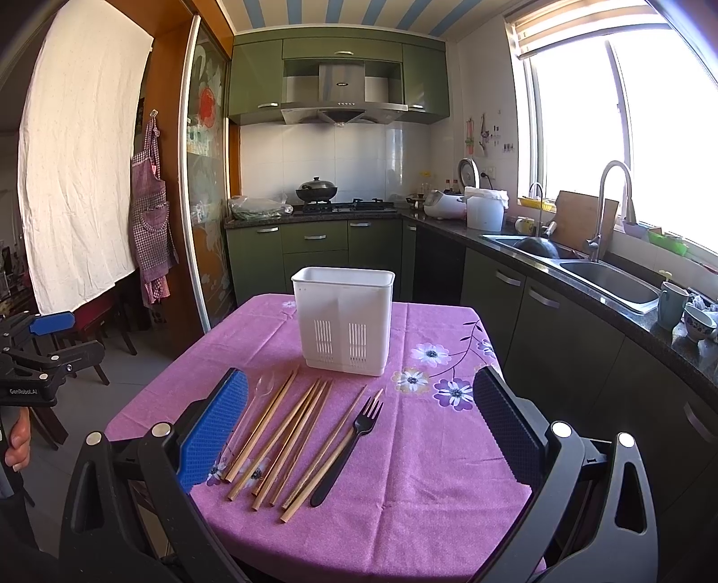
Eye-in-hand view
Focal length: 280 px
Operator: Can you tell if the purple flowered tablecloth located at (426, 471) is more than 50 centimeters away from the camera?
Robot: no
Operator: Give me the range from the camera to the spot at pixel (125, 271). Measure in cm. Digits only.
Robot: 103.5
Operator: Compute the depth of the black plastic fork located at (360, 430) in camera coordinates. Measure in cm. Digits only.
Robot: 31.8
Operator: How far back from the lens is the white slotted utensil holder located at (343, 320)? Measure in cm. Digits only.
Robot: 39.4
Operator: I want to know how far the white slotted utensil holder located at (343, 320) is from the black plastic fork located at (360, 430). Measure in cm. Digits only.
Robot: 15.6
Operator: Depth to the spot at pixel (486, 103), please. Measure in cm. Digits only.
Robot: 143.8
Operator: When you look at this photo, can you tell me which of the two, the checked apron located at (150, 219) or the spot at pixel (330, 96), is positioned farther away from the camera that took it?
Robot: spot at pixel (330, 96)
